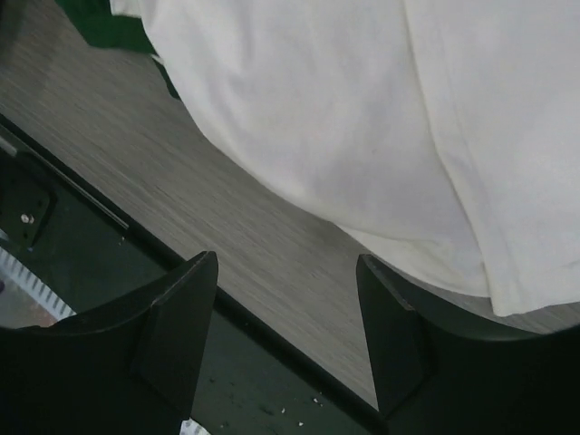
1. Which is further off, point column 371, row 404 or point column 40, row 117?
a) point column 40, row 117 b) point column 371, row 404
a
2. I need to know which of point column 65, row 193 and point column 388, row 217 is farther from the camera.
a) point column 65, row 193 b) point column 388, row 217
a
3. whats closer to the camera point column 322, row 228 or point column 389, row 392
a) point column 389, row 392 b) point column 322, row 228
a
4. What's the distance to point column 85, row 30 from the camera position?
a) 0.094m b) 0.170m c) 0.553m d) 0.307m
d
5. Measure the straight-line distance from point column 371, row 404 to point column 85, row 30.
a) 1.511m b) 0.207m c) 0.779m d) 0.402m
d
